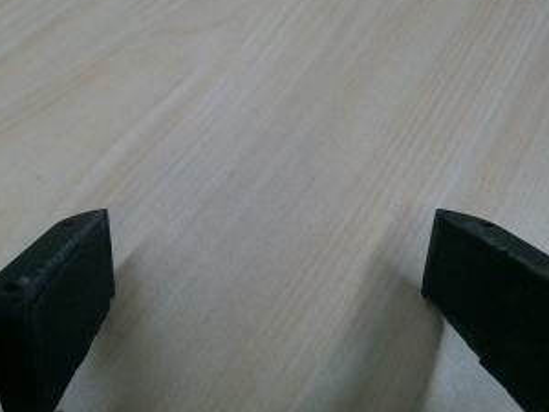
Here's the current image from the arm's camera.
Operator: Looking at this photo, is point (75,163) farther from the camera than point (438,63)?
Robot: no
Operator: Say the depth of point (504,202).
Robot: 0.123 meters
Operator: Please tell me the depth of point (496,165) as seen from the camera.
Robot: 0.129 meters
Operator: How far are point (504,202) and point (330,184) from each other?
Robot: 0.051 meters
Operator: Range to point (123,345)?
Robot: 0.093 meters
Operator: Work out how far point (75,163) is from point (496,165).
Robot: 0.129 meters
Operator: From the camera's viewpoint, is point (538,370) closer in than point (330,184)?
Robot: yes
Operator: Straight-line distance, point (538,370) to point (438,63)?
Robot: 0.113 meters
